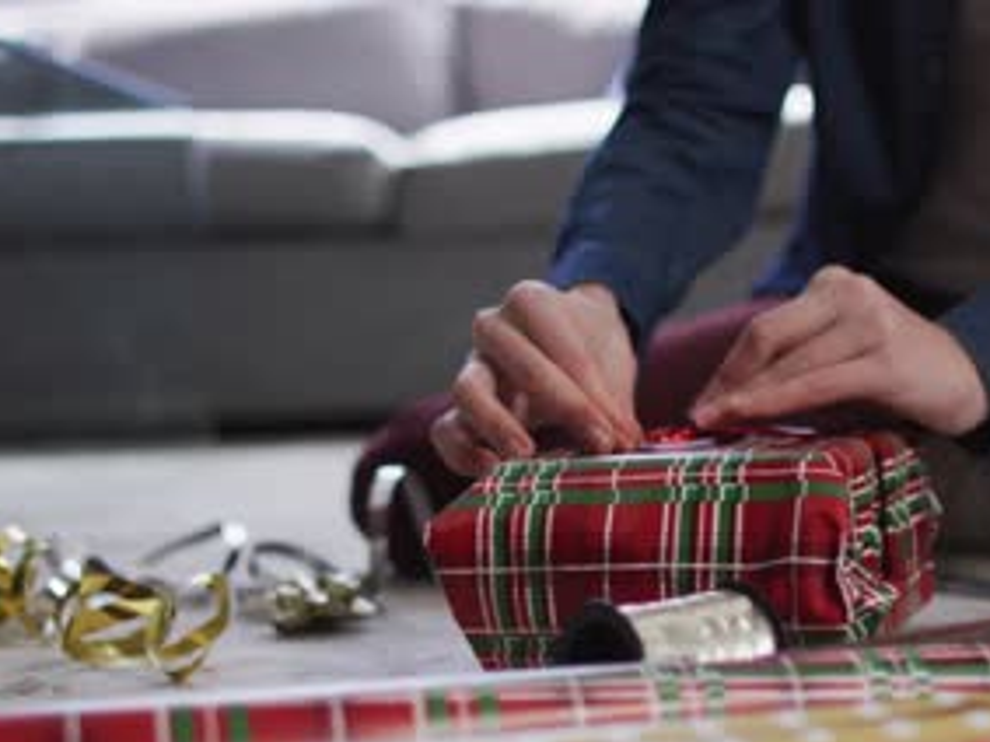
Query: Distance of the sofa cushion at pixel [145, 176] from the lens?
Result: Roughly 134.5 inches.
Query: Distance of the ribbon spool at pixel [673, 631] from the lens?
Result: Roughly 49.8 inches.
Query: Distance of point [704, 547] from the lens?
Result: Roughly 54.6 inches.
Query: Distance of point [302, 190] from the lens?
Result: Roughly 131.9 inches.
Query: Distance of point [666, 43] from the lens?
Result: Roughly 75.1 inches.
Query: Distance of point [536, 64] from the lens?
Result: Roughly 154.6 inches.
